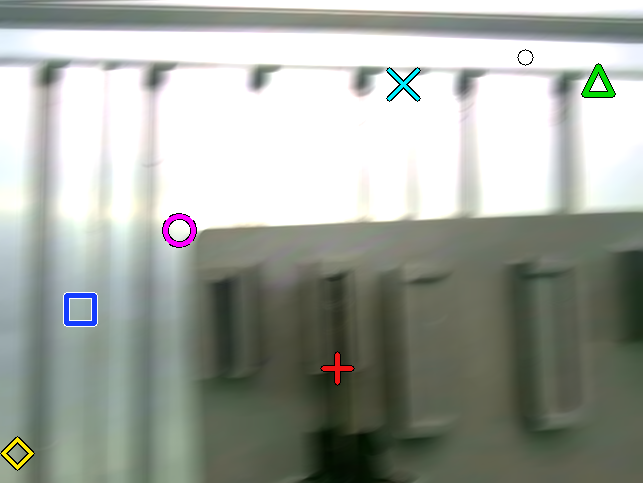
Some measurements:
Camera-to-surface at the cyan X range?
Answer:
18.8 centimetres
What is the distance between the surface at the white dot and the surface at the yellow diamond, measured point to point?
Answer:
24.5 centimetres
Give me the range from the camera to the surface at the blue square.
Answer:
17.7 centimetres
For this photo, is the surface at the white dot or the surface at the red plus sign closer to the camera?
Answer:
the surface at the red plus sign
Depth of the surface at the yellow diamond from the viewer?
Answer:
17.0 centimetres
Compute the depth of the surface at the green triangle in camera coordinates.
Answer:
19.1 centimetres
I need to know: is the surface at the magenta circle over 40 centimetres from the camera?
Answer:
no
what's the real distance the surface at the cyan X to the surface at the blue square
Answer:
15.0 centimetres
